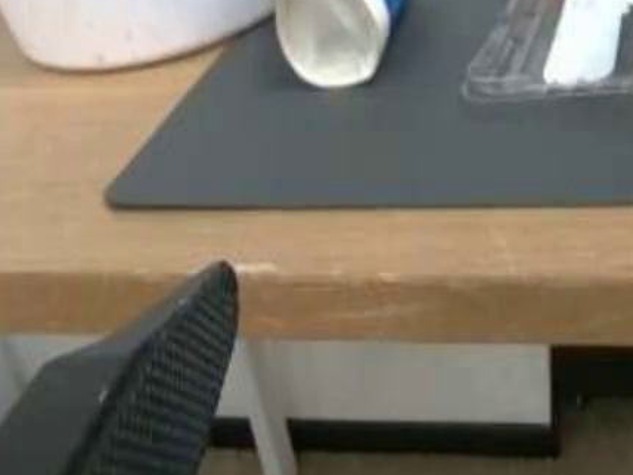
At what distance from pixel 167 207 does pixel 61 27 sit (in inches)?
6.53

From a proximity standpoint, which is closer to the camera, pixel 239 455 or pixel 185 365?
pixel 185 365

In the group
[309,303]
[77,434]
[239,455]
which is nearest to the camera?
[77,434]

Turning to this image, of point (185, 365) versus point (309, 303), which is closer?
point (185, 365)

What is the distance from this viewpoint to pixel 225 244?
0.30 metres

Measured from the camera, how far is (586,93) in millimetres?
301

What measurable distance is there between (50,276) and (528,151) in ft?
0.66

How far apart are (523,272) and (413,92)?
131 millimetres

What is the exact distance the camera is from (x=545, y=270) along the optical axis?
0.790 ft

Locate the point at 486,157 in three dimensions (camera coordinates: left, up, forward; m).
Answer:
(-0.072, 0.025, 0.298)

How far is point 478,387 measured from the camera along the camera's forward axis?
1.10 metres

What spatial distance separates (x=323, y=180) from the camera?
315mm

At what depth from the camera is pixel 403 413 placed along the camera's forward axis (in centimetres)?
117.0

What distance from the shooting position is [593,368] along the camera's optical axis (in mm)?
1157

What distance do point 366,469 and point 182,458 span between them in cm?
111.4

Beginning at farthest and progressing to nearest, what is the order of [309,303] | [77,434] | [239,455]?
1. [239,455]
2. [309,303]
3. [77,434]

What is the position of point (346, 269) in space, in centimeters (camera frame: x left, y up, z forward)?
(-1.2, -0.9, 27.2)

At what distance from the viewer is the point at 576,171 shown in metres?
0.28

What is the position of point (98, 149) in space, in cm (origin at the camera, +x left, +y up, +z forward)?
(10.6, 3.4, 39.1)

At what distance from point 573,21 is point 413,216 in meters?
0.15

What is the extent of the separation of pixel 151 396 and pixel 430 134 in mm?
244

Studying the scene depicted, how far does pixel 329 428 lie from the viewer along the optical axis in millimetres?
1216
